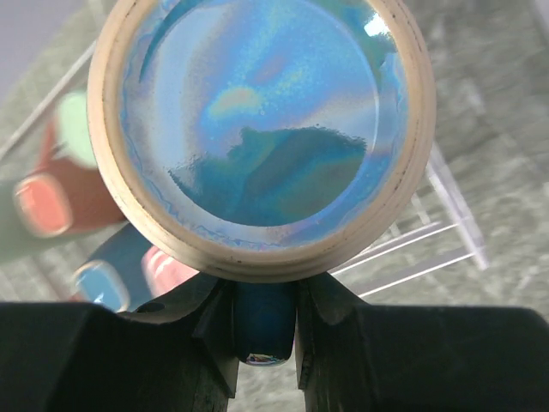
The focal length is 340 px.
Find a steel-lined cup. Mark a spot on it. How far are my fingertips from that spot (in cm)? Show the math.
Where the fingertips would meet: at (268, 246), depth: about 14.9 cm
Steel-lined cup: at (262, 130), depth: about 8.4 cm
Forward = object depth - fingertip depth = 8.4 - 14.9 = -6.5 cm
Right of the fingertips: about 0.1 cm
Down from the fingertips: about -3.7 cm
Distance = sqrt(forward^2 + right^2 + down^2) = sqrt((-6.5)^2 + 0.1^2 + (-3.7)^2) = 7.5 cm
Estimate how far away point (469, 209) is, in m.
0.305
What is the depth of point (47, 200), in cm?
26.1
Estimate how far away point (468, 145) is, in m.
0.290
